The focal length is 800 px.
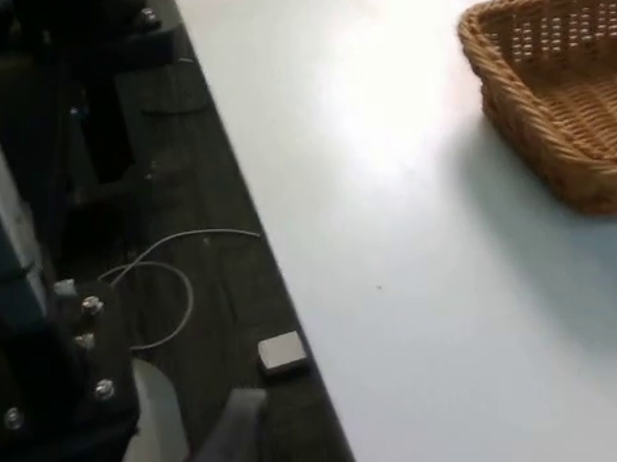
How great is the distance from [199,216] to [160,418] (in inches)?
32.97

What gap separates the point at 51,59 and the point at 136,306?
0.905m

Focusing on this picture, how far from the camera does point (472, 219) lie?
0.532 m

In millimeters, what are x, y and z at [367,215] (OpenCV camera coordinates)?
(40, -11, 537)

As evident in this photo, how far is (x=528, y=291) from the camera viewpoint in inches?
19.29

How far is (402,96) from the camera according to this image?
0.623 metres

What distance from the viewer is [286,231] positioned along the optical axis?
52.9 cm

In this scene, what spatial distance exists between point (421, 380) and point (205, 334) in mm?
942

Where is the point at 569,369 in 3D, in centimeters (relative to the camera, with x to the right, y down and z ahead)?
(14.6, 7.8, 45.1)

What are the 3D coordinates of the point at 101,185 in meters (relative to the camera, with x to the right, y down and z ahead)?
(-0.364, -0.081, 1.402)

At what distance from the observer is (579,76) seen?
0.617 m

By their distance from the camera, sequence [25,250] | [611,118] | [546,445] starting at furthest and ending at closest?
[611,118]
[546,445]
[25,250]

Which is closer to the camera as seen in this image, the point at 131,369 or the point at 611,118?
the point at 131,369

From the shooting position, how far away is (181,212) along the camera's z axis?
5.046ft

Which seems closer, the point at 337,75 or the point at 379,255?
the point at 379,255

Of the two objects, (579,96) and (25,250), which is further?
(579,96)

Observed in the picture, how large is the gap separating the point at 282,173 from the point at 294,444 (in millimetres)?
744

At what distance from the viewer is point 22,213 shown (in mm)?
321

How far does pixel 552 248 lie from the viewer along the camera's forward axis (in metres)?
0.513

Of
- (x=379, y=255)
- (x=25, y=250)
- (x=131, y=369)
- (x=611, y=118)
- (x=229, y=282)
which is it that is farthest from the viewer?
(x=229, y=282)

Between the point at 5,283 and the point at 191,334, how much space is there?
1065 mm

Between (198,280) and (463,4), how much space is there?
0.849 meters

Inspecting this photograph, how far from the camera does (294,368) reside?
130.6 cm
